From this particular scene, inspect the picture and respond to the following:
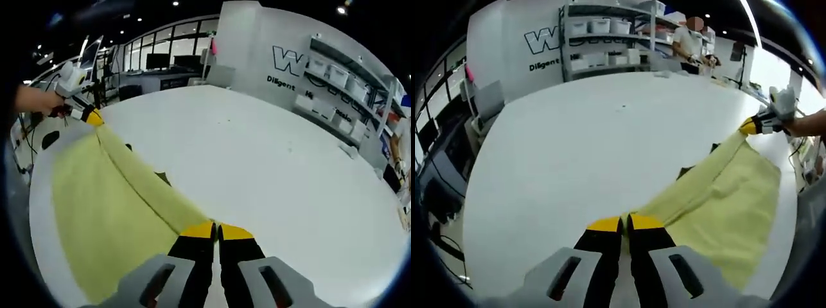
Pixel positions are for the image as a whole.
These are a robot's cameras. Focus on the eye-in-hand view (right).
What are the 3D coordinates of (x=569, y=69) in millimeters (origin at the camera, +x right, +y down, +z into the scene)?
(-735, -1180, 1524)

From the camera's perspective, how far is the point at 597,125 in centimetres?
30.5

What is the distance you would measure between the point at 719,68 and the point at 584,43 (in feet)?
14.632

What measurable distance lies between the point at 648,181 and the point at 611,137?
0.405 ft

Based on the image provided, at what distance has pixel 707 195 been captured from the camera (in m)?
0.148

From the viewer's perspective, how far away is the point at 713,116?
0.369m

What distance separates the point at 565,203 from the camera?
0.160m

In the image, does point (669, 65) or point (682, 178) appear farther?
point (669, 65)

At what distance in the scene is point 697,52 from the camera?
1139mm

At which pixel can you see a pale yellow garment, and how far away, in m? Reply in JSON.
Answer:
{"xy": [717, 199], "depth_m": 0.143}

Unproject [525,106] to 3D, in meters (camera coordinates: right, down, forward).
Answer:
(-0.441, -0.215, 0.470)

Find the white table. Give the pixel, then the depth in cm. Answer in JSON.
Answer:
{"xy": [576, 141], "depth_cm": 26.1}

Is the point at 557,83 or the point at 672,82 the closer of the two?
the point at 672,82

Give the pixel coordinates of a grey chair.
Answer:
(489,98)

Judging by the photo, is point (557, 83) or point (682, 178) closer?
point (682, 178)

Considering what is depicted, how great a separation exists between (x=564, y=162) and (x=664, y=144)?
0.610ft

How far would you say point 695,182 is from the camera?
0.161m

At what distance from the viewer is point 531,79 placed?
1.634m

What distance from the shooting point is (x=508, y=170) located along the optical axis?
19.6cm

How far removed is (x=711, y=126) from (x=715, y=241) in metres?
0.308

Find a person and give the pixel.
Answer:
(691, 41)
